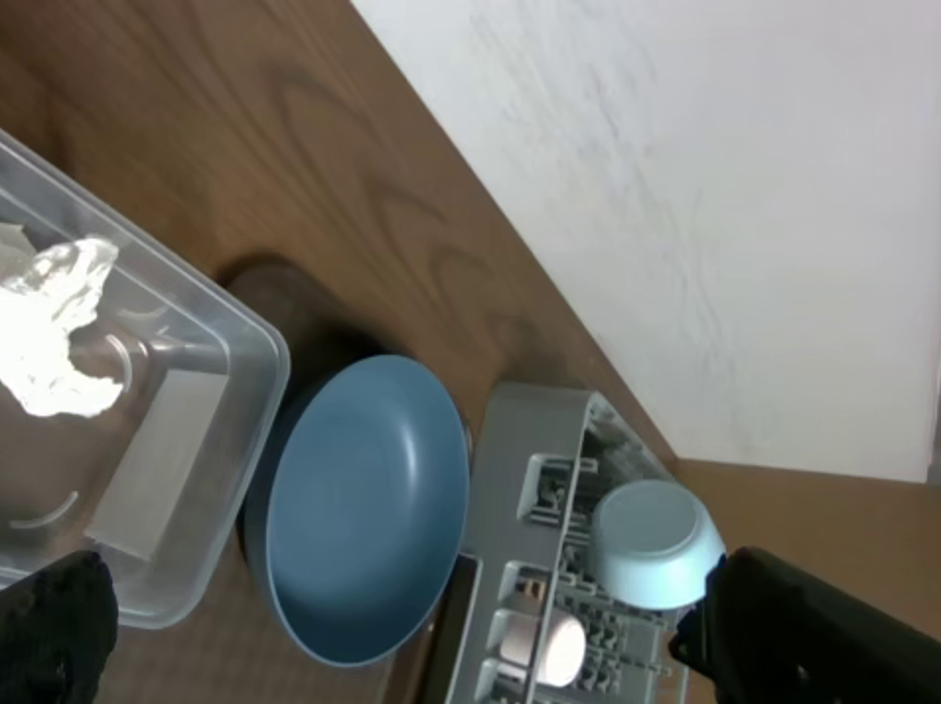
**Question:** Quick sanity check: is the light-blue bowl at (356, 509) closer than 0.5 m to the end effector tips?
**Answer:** Yes

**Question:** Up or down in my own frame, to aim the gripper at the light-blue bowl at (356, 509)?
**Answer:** Down

